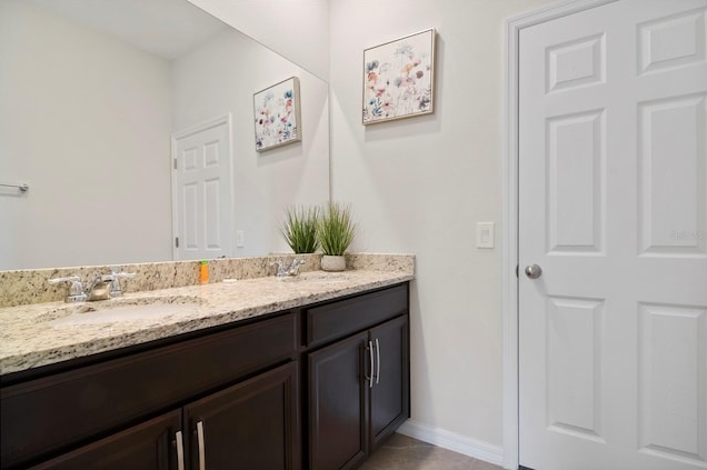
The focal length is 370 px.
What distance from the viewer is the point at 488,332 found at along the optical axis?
176 cm

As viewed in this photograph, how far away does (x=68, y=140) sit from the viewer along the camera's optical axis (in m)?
1.22

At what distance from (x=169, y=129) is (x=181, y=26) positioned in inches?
17.5

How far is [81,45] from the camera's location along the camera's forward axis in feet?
4.11

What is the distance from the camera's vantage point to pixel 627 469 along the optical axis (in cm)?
148

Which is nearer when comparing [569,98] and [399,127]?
[569,98]

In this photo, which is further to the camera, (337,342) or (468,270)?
(468,270)

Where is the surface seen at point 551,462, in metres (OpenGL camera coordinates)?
(0.88, -1.01, -1.62)

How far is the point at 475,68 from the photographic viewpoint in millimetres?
1779

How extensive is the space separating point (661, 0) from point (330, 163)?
5.38 feet

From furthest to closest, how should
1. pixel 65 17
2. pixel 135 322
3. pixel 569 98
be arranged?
pixel 569 98 → pixel 65 17 → pixel 135 322

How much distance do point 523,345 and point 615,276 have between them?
1.58 ft

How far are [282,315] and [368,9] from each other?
6.04 feet

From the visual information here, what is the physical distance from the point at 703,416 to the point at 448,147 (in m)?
1.47

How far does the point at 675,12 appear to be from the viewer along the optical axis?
1.38 meters

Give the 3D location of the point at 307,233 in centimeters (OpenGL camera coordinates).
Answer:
(-27, 1, -217)

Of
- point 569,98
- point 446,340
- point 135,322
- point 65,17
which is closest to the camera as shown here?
point 135,322

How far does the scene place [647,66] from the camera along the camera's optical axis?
1.43 meters

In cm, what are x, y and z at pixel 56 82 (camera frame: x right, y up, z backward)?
(-96, 49, -119)

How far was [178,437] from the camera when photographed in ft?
2.88

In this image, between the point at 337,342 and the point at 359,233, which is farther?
the point at 359,233

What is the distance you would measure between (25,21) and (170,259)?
0.87 m

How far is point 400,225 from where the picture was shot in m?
2.01
